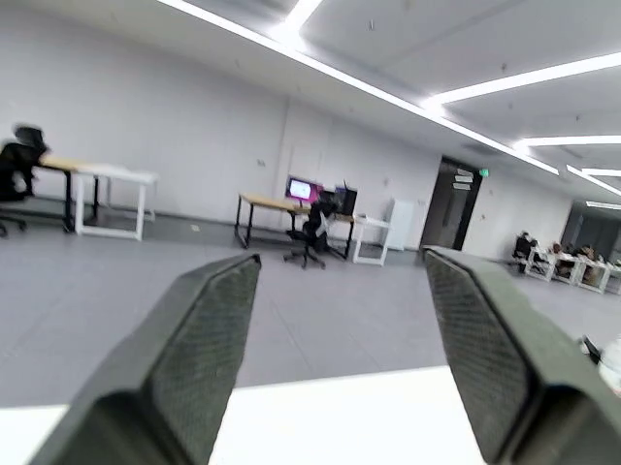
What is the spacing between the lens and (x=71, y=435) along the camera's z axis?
0.04 metres

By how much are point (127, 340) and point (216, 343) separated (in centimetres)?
1.9

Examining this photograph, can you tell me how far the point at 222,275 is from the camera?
0.07 metres

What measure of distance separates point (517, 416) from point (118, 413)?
2.67 inches

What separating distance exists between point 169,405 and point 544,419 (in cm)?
6.5

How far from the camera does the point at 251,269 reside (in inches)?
3.66

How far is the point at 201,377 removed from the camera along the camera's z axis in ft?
0.20

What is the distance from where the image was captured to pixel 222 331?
72 mm

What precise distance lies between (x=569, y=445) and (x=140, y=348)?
7.4cm

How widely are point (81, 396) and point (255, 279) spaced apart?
5.6 cm

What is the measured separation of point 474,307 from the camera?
67 mm

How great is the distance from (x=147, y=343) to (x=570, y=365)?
0.07 metres

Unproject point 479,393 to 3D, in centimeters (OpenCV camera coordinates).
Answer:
(3.4, 3.3, 6.6)

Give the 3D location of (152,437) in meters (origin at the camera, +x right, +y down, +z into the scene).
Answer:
(-0.030, 0.032, 0.050)

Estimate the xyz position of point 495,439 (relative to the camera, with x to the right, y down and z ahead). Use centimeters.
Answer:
(3.4, 4.0, 6.1)

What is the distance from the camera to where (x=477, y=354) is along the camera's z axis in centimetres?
6.6

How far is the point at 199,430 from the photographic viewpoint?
0.200ft

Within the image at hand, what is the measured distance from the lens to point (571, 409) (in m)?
0.05
